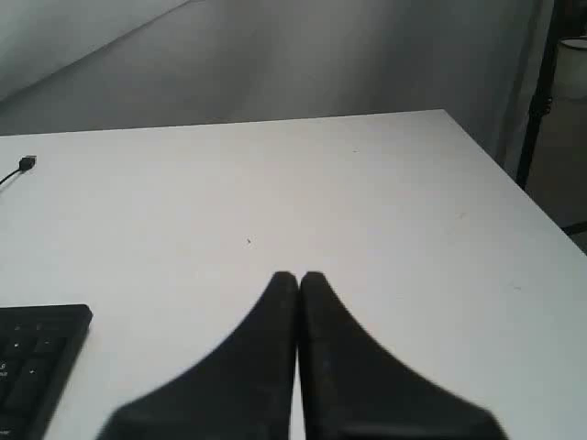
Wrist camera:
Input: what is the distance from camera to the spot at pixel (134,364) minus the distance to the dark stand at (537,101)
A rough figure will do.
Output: approximately -56cm
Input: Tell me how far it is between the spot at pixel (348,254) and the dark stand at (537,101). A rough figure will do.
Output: approximately 67cm
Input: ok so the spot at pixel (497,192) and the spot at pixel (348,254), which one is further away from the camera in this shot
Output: the spot at pixel (497,192)
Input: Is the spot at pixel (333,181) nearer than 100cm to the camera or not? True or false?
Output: true
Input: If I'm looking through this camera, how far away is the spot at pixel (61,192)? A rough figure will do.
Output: approximately 51cm
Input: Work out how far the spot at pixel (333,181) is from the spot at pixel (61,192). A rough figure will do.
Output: approximately 31cm
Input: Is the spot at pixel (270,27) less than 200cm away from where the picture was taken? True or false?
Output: true
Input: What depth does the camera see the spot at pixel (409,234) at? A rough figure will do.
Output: approximately 43cm
